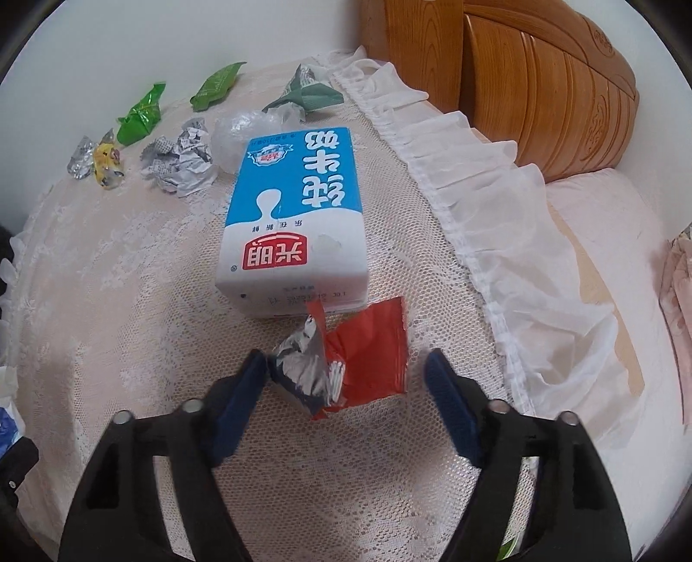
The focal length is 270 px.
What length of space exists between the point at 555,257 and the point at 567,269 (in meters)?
0.012

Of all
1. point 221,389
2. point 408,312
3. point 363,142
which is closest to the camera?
point 221,389

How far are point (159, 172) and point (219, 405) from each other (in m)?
0.193

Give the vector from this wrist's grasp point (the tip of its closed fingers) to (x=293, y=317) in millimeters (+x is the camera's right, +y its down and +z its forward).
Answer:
(-27, -20, 4)

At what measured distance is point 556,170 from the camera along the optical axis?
1.797ft

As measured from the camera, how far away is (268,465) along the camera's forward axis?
102 millimetres

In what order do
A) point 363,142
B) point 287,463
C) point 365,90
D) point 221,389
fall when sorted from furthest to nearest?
1. point 365,90
2. point 363,142
3. point 287,463
4. point 221,389

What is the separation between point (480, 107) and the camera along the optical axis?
0.319 meters

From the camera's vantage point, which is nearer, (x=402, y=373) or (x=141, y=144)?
(x=402, y=373)

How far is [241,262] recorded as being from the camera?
0.101 metres

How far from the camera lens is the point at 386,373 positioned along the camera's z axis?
9.6 cm

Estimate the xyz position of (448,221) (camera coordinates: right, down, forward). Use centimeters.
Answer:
(6.4, -4.0, 15.2)

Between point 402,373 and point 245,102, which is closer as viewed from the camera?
point 402,373

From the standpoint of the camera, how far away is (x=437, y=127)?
0.191 metres

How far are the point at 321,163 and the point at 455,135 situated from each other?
13.8 centimetres

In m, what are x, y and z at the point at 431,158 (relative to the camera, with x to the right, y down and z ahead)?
(0.065, -0.095, 0.176)

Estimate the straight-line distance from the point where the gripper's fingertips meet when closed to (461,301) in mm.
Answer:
67

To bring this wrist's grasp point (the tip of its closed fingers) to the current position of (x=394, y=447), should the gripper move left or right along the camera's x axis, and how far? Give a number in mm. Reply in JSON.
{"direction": "right", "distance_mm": 22}

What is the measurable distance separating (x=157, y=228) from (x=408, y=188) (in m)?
0.191

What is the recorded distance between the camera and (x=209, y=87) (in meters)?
0.238

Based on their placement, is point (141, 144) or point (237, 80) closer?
point (141, 144)

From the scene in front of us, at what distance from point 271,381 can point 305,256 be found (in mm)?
64

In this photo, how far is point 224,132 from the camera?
0.142 meters

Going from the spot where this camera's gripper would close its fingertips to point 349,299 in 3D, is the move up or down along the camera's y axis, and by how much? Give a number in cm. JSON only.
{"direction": "up", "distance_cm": 3.1}

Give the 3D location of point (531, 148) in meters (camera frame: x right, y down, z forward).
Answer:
(0.415, -0.306, 0.427)

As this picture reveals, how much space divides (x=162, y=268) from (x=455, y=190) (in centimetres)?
20.5

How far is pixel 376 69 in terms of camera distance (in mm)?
248
